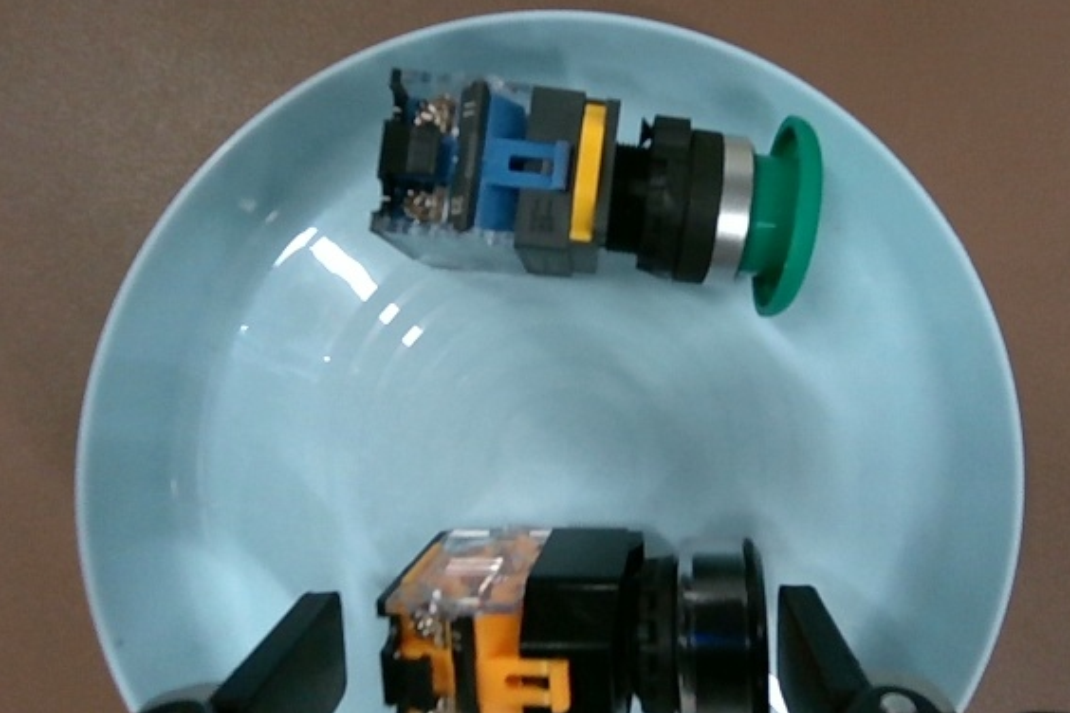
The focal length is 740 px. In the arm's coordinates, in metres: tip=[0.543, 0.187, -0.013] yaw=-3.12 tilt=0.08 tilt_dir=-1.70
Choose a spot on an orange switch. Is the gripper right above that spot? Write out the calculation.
Orange switch: pixel (568, 641)
Spot straight below the gripper: (564, 604)
Error right in the image ≈ 0.002 m
Error up in the image ≈ 0.010 m (measured in the arm's xy plane; from this camera angle, the point appears below the landing spot)
Image right, in the arm's axes = (cos(yaw), sin(yaw)) = (cos(-3.12), sin(-3.12)) = (-1.000, -0.022)
Image up, in the arm's axes = (-sin(yaw), cos(yaw)) = (0.022, -1.000)
Move = error right × image right + error up × image up = 0.002 × (-1.000, -0.022) + 0.010 × (0.022, -1.000) = (-0.002, -0.010) m
Target = tip + move = (0.543, 0.187) + (-0.002, -0.010) = (0.541, 0.177) m
Length of the move = √((-0.002)² + (-0.010)²) = 0.010 m
Lined up (within 0.02 m)? 0.010 < 0.02, so yes
